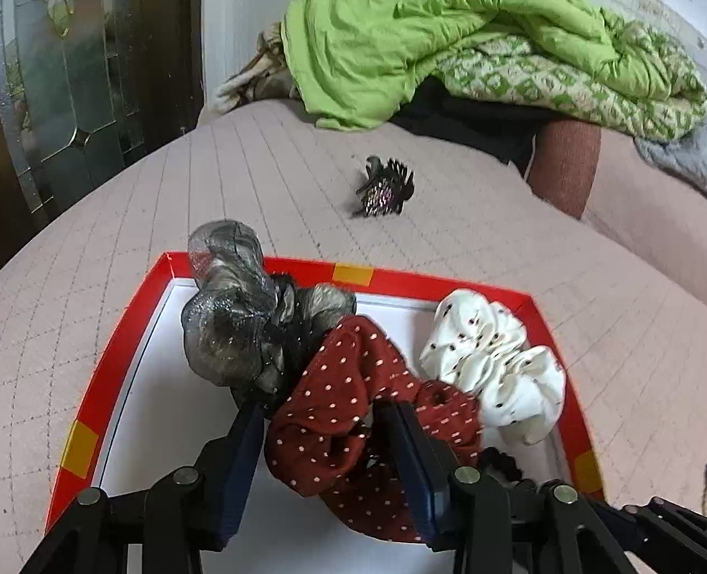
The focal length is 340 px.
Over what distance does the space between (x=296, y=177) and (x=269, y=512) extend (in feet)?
1.082

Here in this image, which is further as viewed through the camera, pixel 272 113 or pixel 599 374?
pixel 272 113

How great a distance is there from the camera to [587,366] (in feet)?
0.763

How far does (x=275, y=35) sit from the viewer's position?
0.493 m

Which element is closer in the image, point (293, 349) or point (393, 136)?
point (293, 349)

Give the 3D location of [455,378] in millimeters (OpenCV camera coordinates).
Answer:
(53, 46, 167)

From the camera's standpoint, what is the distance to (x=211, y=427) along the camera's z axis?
0.147 metres

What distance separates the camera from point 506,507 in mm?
59

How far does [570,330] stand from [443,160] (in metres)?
0.300

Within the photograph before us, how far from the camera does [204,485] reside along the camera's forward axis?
6.6 cm

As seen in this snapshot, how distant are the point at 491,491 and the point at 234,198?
328 mm

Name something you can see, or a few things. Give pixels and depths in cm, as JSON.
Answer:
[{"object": "bed", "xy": [54, 339], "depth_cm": 16.7}, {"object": "grey scrunchie", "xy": [237, 322], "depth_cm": 12.7}, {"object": "red scrunchie", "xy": [358, 412], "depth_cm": 11.3}]

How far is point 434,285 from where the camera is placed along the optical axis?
0.224 meters

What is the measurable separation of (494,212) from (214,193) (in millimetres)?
322

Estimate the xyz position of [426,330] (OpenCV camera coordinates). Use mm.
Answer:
(48, 28, 219)

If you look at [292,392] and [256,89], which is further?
[256,89]

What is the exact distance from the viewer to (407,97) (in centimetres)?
50.1

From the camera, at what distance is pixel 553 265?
334 millimetres
